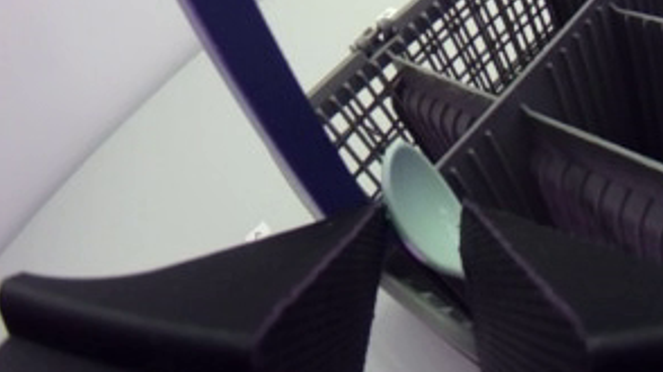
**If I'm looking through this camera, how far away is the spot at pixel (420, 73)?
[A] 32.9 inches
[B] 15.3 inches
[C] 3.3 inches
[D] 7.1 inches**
D

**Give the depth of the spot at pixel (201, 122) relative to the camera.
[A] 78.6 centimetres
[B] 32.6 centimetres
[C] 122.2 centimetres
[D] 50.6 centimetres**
D

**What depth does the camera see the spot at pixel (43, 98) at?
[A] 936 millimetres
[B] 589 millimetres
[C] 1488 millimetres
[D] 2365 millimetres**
B

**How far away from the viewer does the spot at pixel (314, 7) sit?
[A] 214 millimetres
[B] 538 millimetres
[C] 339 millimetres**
B

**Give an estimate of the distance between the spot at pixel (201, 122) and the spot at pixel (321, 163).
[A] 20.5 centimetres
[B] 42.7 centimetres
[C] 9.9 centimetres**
B

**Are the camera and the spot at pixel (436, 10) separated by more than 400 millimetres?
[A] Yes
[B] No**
B

